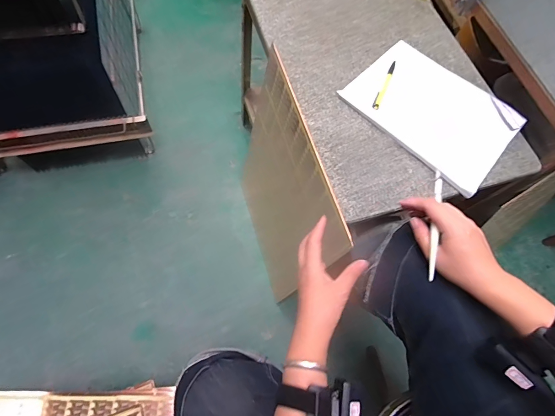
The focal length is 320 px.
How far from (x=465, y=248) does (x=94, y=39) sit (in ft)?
2.767

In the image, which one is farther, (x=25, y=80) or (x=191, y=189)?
(x=191, y=189)

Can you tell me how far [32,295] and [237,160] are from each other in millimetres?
657

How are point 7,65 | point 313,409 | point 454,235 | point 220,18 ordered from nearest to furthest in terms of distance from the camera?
point 313,409
point 454,235
point 7,65
point 220,18

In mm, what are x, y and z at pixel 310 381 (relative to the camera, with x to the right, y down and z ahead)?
(36, 184, 353)

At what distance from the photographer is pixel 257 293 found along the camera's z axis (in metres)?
0.909

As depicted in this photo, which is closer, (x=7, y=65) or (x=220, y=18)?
(x=7, y=65)

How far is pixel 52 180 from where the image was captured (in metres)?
0.975

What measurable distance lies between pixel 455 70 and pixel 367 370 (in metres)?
0.744

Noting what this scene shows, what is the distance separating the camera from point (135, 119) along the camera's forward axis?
33.63 inches

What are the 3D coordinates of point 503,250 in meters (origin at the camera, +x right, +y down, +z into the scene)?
(0.766, 0.141, 1.100)

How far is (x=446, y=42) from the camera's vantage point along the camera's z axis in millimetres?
659

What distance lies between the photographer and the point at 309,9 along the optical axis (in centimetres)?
66.0

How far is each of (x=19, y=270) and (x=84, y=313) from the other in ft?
0.680

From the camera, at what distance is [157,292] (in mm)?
907

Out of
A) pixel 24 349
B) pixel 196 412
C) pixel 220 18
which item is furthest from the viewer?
pixel 220 18

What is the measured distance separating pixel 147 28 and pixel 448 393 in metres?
1.420

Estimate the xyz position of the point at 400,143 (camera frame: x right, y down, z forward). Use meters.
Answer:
(0.210, -0.111, 0.549)

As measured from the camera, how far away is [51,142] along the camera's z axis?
2.765 ft

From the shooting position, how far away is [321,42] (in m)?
0.629

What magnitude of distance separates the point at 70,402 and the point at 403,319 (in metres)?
0.632

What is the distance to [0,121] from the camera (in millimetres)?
763

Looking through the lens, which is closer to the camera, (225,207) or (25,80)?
(25,80)
